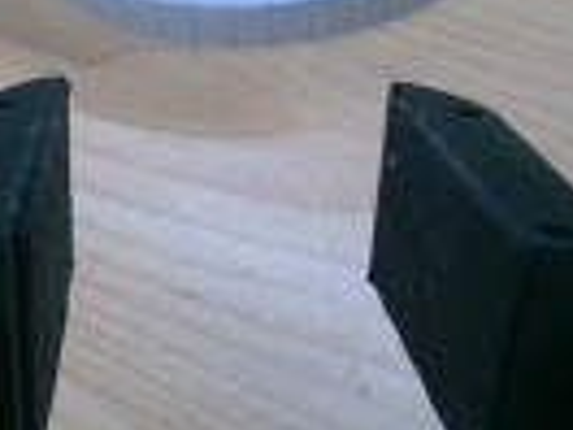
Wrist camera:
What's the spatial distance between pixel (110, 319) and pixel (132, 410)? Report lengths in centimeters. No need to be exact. 2 cm
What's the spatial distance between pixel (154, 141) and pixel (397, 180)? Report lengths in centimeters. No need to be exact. 14 cm
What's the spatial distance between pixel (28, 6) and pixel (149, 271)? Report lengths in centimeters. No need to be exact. 10 cm
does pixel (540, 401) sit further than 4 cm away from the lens yep
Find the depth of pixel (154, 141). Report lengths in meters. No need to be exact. 0.23 m
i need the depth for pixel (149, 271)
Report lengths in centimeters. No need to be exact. 21 cm
